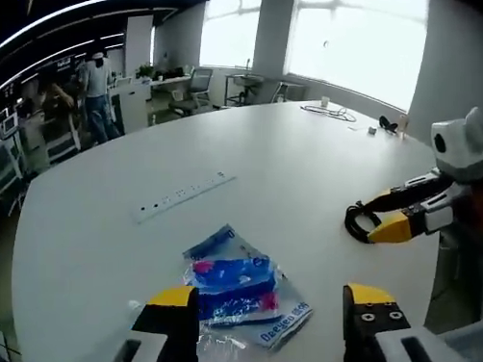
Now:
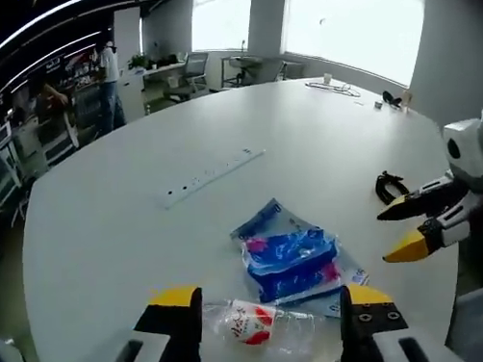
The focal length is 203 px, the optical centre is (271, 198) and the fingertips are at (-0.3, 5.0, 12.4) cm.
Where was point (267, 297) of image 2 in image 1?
[203, 315]
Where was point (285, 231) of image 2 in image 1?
[234, 256]
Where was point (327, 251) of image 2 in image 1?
[265, 281]
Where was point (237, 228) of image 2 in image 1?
[189, 249]
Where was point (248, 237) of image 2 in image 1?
[199, 258]
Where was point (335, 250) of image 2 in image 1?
[274, 281]
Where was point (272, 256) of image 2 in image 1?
[215, 278]
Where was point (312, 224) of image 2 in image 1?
[261, 253]
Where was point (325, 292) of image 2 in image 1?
[260, 320]
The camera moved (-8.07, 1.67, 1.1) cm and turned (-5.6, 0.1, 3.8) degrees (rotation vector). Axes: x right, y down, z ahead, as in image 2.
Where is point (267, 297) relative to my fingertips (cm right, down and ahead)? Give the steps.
Match in image 1: (203, 315)
Lens distortion: too large to triangulate
Depth by eye ~ 24.3 cm
Right of the camera ~ -0.5 cm
Down from the camera ~ 13.0 cm
Offset = (right, down, depth) - fingertips = (-0.5, 13.0, 24.3) - (-0.3, 5.0, 12.4) = (-0.2, 8.0, 11.9) cm
Would the fingertips close on that exact spot? no
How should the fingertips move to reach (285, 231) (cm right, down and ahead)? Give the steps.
Match in image 1: (234, 256)
Lens distortion: small
Without the rotation = (234, 256) rotated by (5.6, -0.1, -3.8) degrees = (238, 237)
Disparity in x = 238 - 285 = -47 px
Pixels from centre = 238 - 271 = -33 px
Depth = (focal length * move right - pixels from centre * move ahead) / disparity = (203 * (-8.07) - (-33) * 1.1) / (-47) = (-1638.21 - (-36.3)) / (-47) = -1601.91 / (-47) = 34.1 cm
Right of the camera = (x - centre x) * depth / focal length = (285 - 271) * 34.1 / 203 = 2.4 cm
Down from the camera = (y - centre y) * depth / focal length = (231 - 198) * 34.1 / 203 = 5.5 cm
Offset = (right, down, depth) - fingertips = (2.4, 5.5, 34.1) - (-0.3, 5.0, 12.4) = (2.7, 0.5, 21.7) cm
Would the fingertips close on that exact spot? no
